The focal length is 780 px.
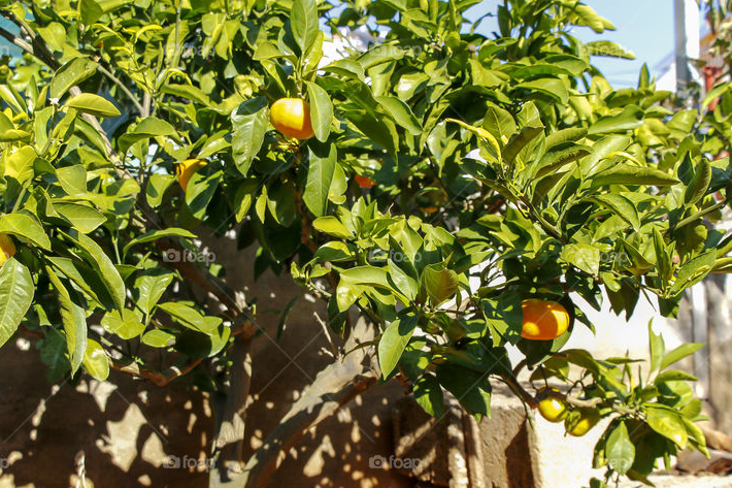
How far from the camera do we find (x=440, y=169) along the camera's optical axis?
1.92m

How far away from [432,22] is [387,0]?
0.16 meters

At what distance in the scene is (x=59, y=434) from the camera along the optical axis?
9.30ft

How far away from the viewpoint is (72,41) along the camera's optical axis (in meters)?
2.16

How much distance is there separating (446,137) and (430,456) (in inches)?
73.7

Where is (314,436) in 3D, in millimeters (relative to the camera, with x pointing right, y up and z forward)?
(-221, -834, 3336)

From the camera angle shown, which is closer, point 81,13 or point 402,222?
point 402,222

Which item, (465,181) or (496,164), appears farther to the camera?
(465,181)

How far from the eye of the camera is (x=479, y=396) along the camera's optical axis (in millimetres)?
1802

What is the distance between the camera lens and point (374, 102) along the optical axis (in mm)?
1654

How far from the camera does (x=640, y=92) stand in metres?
2.46

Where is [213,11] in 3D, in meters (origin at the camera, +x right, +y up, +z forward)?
(-0.44, 0.66, 2.27)

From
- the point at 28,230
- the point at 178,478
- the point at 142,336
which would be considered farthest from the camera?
the point at 178,478

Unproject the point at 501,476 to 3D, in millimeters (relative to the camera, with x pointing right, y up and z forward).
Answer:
(565, -966, 3198)

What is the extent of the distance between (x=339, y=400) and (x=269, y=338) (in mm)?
1044

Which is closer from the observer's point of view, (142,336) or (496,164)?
(496,164)

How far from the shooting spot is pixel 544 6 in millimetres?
2180

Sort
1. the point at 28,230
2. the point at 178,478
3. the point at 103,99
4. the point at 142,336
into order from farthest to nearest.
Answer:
the point at 178,478
the point at 142,336
the point at 103,99
the point at 28,230

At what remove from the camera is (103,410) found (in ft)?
9.60

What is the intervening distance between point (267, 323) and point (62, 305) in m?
1.81

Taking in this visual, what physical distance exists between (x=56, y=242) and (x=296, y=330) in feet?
6.14

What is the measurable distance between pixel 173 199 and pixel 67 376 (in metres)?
0.86

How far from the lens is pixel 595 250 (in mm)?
1481
